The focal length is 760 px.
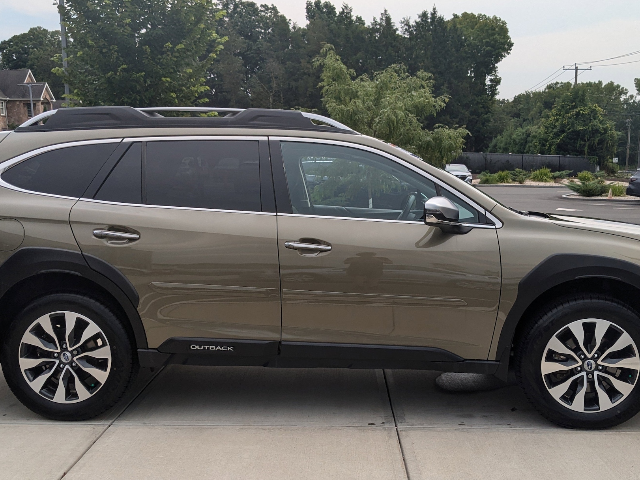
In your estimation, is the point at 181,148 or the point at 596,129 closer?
the point at 181,148

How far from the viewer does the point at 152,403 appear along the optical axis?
512cm

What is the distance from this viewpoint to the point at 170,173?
4.80m

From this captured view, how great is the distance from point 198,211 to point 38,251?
99cm

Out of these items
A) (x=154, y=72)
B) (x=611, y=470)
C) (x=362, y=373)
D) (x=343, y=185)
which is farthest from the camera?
(x=154, y=72)

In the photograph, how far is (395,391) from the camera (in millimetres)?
5384

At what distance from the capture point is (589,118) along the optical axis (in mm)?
64451

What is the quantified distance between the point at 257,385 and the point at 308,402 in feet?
1.89

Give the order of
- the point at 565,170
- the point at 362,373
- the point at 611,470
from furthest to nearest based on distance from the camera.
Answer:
the point at 565,170, the point at 362,373, the point at 611,470

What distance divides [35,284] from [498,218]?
2893mm

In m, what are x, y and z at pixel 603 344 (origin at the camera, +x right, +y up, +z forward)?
(1.70, -0.63, 4.49)

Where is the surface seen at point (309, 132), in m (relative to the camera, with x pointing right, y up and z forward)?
(-0.06, 0.67, 4.84)

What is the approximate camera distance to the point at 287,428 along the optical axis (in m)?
4.60

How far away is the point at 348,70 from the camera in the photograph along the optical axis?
48.1ft

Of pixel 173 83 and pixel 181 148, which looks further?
pixel 173 83

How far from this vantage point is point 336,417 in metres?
4.81

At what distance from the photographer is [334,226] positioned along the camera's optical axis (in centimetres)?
459

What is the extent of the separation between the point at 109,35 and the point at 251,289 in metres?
12.1

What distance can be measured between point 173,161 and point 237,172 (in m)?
0.42

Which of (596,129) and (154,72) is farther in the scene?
(596,129)

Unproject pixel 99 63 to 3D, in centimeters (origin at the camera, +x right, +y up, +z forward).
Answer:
(-440, 352, 1554)

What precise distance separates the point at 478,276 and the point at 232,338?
5.04ft

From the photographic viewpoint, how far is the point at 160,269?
4.61 metres
